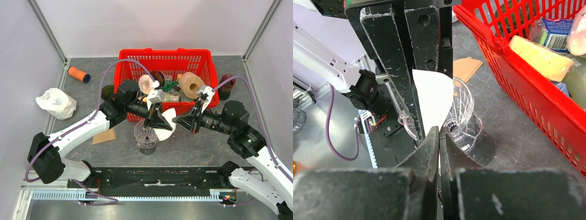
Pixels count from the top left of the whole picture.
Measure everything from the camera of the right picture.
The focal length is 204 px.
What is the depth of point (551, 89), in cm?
20.3
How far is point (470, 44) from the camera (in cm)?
61.3
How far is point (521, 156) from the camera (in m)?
0.405
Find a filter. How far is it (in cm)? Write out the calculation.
Pixel: (434, 97)
Opposite edges: (419, 102), (452, 95)
Apparent size = √((452 - 419)² + (102 - 95)²) = 34 px
True size ≈ 2.7 cm
Depth = focal length · true size / apparent size = 204 · 2.7 / 34 = 16.2 cm
